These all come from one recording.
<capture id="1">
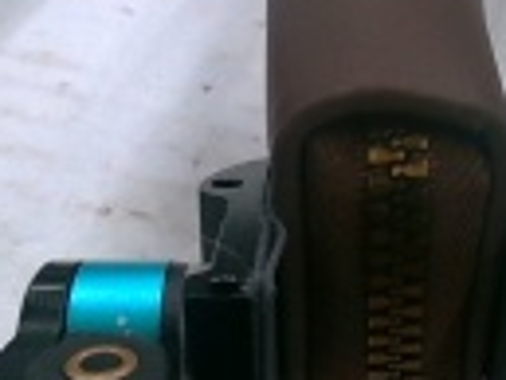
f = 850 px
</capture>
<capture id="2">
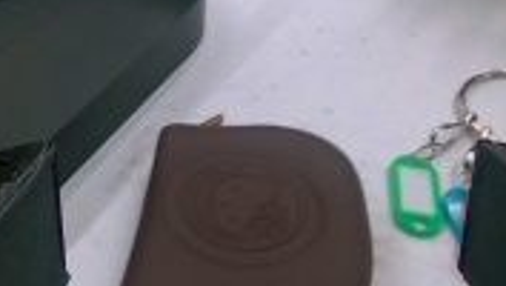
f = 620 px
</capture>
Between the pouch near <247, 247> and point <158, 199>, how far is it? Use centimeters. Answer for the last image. approximately 3.9 cm
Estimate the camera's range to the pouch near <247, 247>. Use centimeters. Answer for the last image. approximately 21.8 cm
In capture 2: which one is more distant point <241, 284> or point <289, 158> point <289, 158>
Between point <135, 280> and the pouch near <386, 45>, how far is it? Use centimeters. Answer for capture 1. approximately 3.6 cm
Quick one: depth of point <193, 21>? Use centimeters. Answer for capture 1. approximately 23.9 cm
